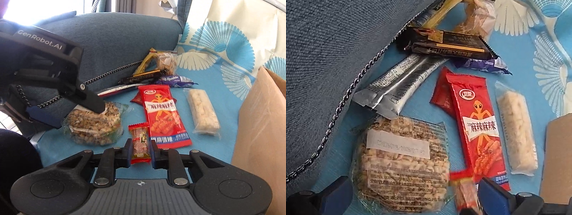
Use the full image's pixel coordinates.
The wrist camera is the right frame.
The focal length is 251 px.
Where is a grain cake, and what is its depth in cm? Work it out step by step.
Pixel: (399, 165)
Opposite edges: (400, 213), (401, 115)
Size in pixels = √((401 - 400)² + (213 - 115)²) = 98 px
True size ≈ 7.8 cm
Distance from the camera = focal length · true size / size in pixels = 251 · 7.8 / 98 = 20.0 cm
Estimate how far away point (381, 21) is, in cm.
11.9
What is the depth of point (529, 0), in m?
0.435
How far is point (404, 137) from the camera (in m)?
0.198
